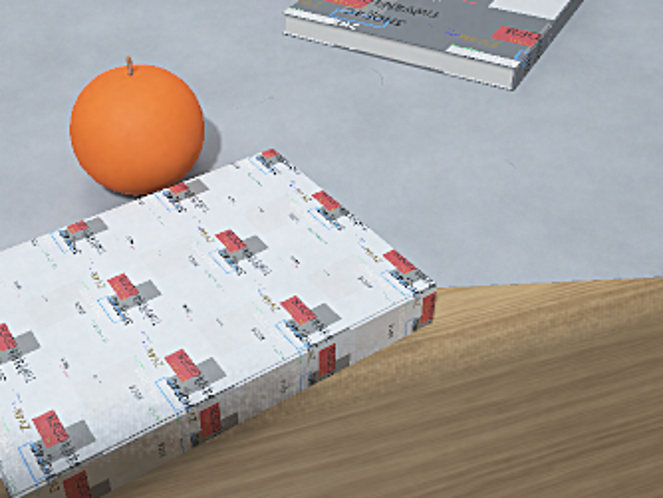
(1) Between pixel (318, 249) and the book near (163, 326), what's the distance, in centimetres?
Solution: 8.0 centimeters
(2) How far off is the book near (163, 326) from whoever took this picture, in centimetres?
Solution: 35.6 centimeters
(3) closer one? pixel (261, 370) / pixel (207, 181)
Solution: pixel (261, 370)
